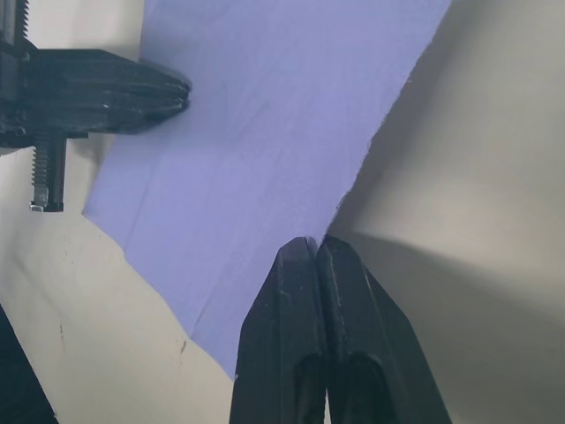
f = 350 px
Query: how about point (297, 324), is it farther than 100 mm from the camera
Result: No
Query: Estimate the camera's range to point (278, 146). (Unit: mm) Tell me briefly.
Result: Point (278, 146) has a depth from the camera of 106 mm.
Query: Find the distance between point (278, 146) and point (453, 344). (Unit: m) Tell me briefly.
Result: A string stretched from point (278, 146) to point (453, 344) would measure 0.071 m.
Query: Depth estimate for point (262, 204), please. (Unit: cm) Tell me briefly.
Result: The camera sees point (262, 204) at a depth of 10.8 cm.
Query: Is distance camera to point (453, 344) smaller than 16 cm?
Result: Yes
